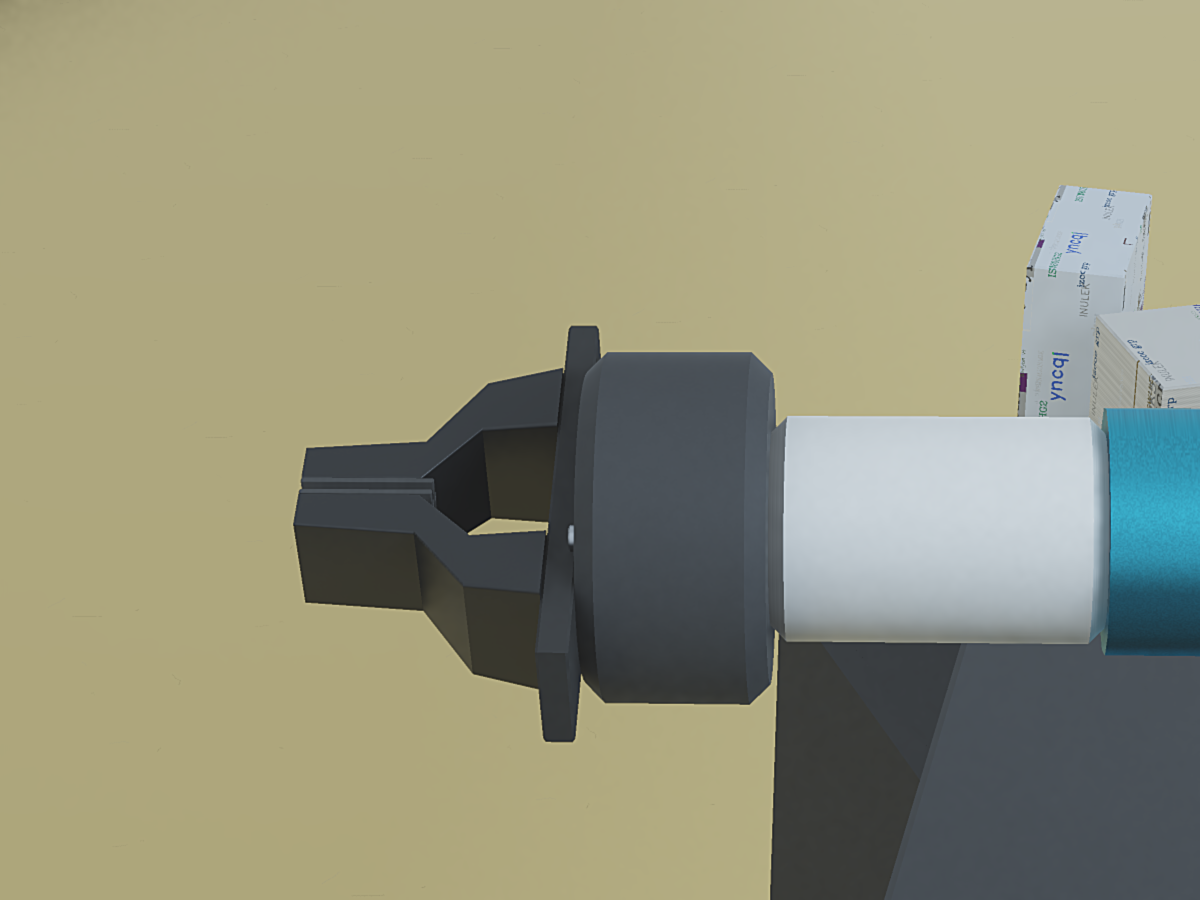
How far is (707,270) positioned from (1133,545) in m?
2.721

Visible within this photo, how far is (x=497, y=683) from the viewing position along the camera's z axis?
2.724 metres

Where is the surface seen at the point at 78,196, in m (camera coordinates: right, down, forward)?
(-0.494, -0.240, 3.534)

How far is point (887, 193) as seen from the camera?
3554mm

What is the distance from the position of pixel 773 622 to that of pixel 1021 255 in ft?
9.055

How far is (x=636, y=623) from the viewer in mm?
677

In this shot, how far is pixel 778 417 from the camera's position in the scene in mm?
3121

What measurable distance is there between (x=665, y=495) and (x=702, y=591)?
0.061 feet

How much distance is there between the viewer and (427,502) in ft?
2.290

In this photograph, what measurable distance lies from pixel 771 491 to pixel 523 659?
55mm

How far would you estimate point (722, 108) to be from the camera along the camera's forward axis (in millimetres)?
3748

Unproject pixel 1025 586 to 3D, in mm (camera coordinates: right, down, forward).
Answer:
(78, 25, 681)

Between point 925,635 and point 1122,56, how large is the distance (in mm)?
3261

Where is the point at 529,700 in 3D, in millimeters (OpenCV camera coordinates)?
(-51, 182, 2703)

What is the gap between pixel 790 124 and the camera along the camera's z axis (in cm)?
371.0

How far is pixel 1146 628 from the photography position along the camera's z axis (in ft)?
2.240

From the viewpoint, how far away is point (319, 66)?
3.845m

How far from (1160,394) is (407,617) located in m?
1.471
